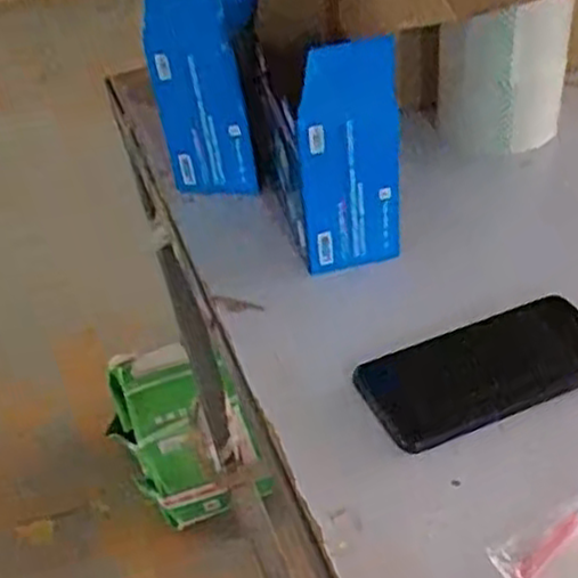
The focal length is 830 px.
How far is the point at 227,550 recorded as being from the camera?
127.6cm

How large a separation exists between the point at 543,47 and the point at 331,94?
0.244m

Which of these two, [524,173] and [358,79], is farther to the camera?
[524,173]

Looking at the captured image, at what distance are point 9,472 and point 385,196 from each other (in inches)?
49.56

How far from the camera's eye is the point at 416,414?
47.8 cm

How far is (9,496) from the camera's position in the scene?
161.4 centimetres

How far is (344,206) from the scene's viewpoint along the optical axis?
596mm

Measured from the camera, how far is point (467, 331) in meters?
0.528

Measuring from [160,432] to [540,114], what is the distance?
86.7 centimetres

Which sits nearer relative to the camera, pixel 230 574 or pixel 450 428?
pixel 450 428

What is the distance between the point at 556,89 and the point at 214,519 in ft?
2.863

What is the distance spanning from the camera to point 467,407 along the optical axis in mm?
480

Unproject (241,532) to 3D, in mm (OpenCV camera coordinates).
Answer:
(-77, 387, 1286)

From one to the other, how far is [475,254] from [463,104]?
16.4cm

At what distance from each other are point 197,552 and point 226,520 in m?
0.067

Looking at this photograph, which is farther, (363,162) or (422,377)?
(363,162)

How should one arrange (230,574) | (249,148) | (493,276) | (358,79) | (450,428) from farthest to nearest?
(230,574) → (493,276) → (249,148) → (358,79) → (450,428)

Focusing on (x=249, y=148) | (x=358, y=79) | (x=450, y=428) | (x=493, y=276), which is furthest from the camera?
(x=493, y=276)

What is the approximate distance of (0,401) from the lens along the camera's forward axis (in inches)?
66.42

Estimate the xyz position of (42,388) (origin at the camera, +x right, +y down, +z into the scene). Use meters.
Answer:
(-0.488, 0.205, 1.708)

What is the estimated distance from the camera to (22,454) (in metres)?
1.611

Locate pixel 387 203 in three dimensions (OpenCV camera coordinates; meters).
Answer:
(0.072, -0.060, 0.608)

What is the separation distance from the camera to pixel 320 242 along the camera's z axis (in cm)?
60.9
